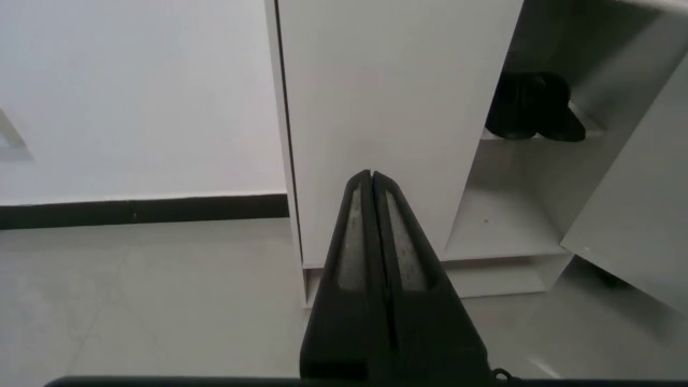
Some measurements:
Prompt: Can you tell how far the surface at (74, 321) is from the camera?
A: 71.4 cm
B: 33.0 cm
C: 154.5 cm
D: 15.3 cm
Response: A

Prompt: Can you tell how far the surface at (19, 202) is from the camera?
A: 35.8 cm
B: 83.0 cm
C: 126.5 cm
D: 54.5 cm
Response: B

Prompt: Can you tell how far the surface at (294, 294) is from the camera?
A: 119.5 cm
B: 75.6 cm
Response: B

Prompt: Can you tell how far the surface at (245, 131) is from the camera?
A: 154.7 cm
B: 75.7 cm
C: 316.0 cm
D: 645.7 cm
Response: B

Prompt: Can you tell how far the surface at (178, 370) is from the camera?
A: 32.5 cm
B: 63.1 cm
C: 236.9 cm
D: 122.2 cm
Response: B

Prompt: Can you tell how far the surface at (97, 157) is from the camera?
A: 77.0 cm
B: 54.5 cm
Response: A

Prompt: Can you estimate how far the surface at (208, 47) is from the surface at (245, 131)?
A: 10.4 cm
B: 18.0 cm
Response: B

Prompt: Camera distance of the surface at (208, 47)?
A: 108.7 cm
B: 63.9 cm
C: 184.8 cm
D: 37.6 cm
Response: B

